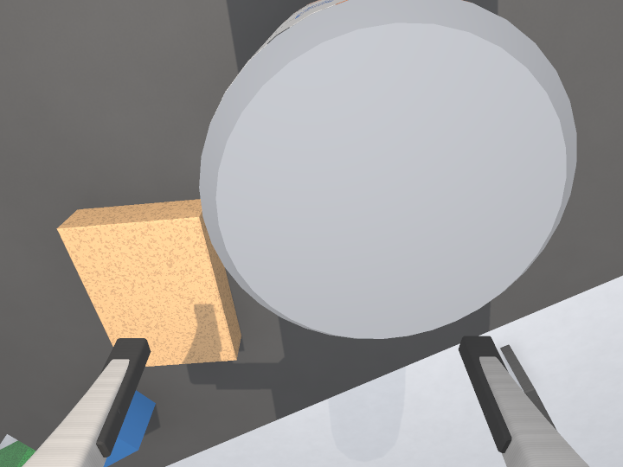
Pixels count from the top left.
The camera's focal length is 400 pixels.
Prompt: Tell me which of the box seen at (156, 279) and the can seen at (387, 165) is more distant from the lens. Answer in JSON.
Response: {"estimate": "box"}

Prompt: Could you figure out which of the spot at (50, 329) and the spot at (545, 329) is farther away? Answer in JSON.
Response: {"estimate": "spot at (545, 329)"}

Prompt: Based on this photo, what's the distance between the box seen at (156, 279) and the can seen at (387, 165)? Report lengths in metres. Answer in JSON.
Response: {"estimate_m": 0.156}

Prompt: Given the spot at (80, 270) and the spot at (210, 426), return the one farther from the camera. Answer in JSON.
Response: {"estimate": "spot at (210, 426)"}

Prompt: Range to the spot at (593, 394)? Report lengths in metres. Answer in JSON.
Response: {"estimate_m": 1.689}

